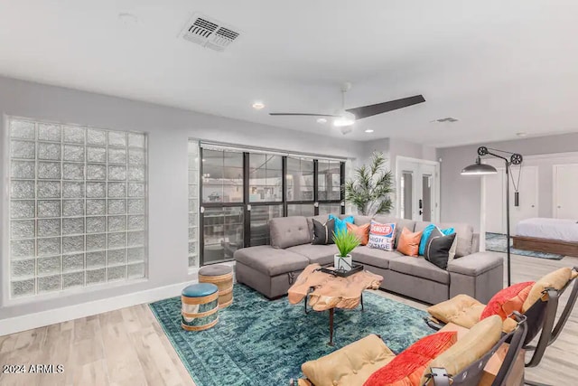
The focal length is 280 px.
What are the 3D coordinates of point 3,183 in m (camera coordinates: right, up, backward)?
(-2.84, 0.09, -2.75)

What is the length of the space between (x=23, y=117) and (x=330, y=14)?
10.6 feet

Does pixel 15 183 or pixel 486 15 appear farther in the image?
pixel 15 183

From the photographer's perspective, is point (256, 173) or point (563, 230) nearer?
point (256, 173)

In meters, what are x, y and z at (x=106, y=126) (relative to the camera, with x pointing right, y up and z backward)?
(-2.19, 0.80, -3.31)

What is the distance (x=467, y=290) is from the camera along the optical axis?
3031 mm

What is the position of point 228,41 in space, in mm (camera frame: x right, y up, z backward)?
(-457, 1155, -2104)

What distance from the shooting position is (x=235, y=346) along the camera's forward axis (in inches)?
97.7

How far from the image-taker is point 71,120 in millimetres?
3105

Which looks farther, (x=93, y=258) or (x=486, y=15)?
(x=93, y=258)

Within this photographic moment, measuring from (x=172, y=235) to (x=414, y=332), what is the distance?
3.11 m

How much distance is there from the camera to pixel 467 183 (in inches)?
279

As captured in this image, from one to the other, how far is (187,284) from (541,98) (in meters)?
5.24

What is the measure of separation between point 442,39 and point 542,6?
557 mm

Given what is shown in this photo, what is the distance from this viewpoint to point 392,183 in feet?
19.1

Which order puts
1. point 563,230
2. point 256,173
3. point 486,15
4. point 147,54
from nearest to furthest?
point 486,15
point 147,54
point 256,173
point 563,230

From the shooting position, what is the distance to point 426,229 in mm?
3799

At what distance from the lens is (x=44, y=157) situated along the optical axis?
3.03m

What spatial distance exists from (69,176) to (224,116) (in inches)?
82.4

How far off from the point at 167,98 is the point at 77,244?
6.60 feet

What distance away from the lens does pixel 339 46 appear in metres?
2.18

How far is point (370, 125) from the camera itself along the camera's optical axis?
4773 mm

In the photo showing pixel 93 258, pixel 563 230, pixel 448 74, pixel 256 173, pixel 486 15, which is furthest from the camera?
pixel 563 230
